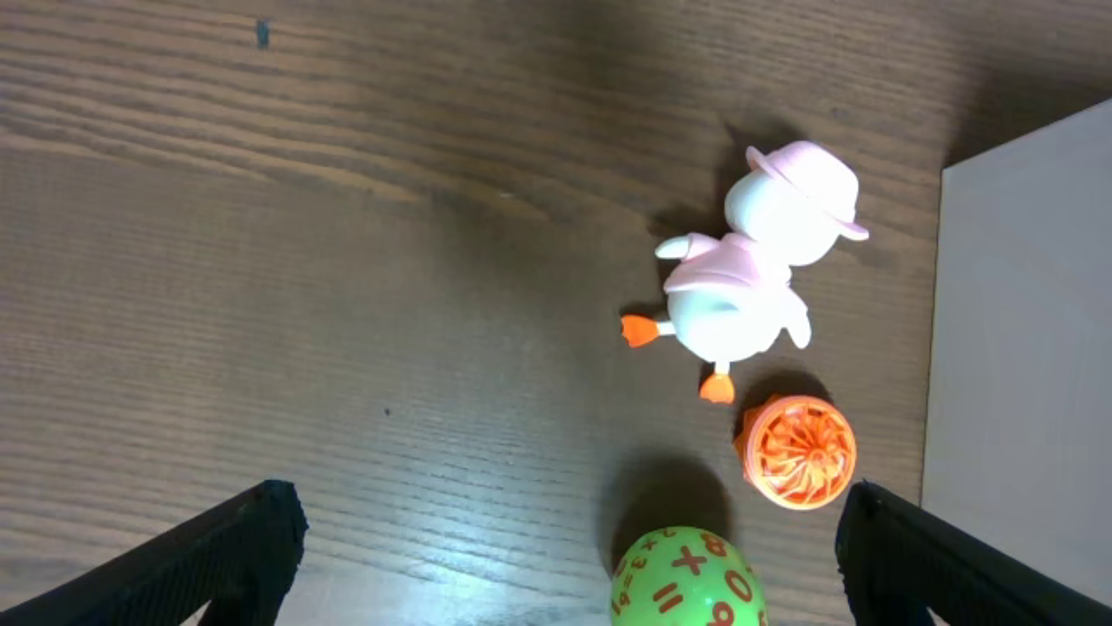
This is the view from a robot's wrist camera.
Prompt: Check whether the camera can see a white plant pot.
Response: No

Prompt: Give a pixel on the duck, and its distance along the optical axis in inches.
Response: <749, 277>, 9.4 inches

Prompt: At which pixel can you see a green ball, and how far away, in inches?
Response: <688, 583>, 8.6 inches

